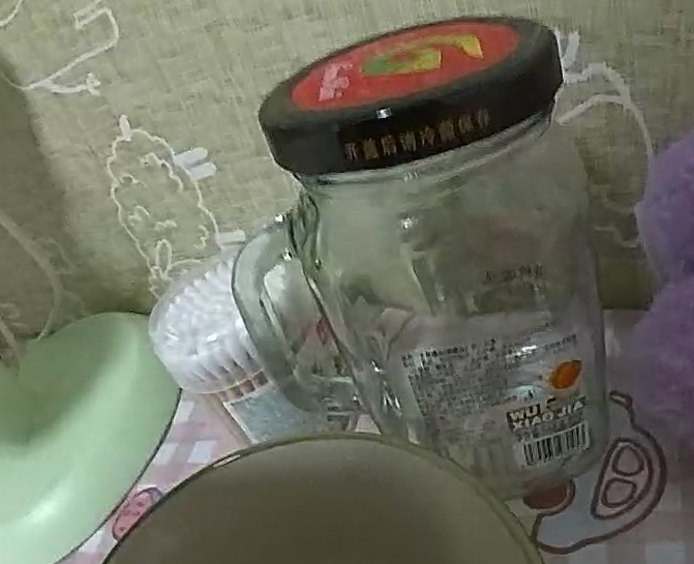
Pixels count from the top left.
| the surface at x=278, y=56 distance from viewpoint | 24.9 cm |
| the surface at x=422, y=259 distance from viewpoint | 15.0 cm |
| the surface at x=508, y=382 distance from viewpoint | 16.2 cm |
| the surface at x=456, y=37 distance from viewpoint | 15.0 cm |
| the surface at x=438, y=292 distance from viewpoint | 15.4 cm |
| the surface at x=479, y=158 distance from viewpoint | 13.2 cm |
